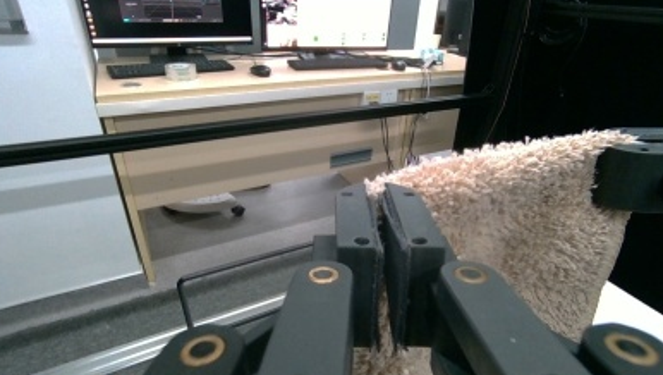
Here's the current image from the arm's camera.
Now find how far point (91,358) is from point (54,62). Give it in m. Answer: 0.88 m
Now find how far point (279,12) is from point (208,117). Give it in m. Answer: 0.64 m
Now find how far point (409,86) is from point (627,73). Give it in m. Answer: 0.76 m
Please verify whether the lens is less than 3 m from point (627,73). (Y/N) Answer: Y
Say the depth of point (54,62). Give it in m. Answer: 1.01 m from the camera.
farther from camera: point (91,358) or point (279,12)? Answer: Looks like point (279,12).
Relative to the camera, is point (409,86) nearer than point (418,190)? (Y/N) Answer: N
